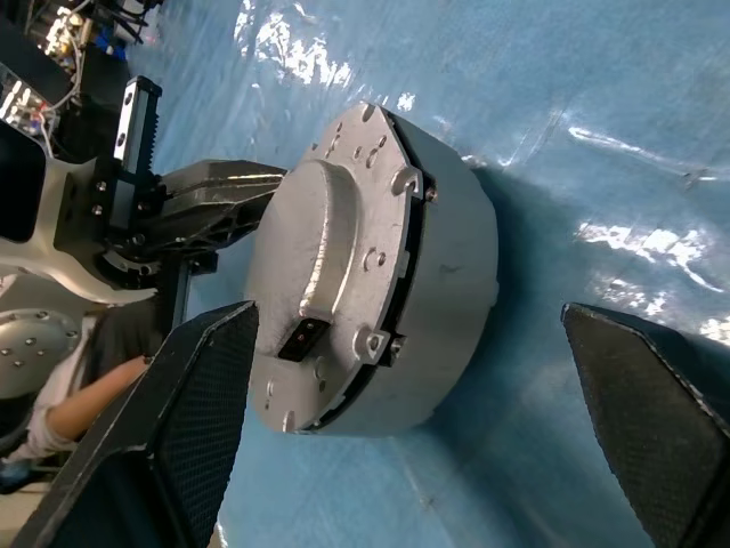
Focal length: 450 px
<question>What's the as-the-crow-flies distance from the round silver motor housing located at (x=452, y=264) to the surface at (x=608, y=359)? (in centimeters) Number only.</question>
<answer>3.5</answer>
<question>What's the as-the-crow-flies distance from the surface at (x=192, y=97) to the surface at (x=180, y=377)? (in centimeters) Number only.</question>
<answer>42.7</answer>
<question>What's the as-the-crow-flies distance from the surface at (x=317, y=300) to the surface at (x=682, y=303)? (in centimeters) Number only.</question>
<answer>7.8</answer>
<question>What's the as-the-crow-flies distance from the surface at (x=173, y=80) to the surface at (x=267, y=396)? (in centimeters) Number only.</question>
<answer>49.3</answer>
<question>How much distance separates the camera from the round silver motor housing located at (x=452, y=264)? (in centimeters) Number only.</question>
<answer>9.9</answer>
